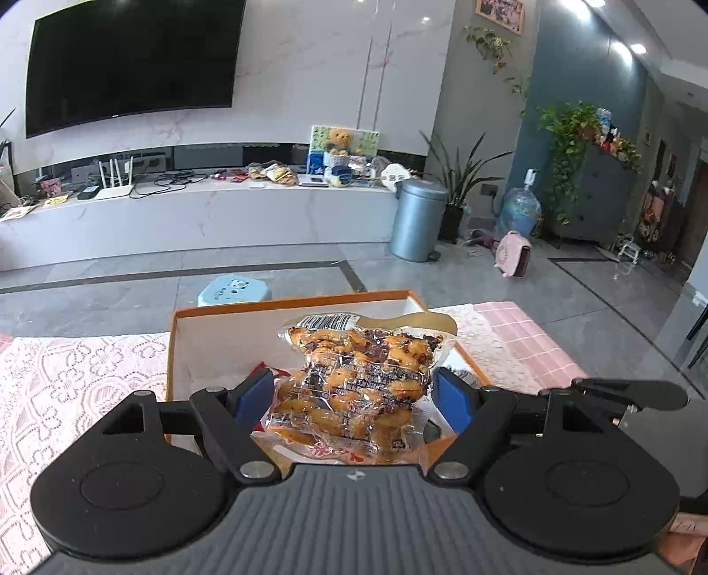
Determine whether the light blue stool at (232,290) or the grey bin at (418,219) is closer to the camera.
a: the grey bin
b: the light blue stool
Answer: b
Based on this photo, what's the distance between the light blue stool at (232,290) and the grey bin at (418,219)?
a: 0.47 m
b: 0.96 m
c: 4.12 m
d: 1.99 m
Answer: b
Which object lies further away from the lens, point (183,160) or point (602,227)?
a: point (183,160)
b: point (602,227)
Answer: b
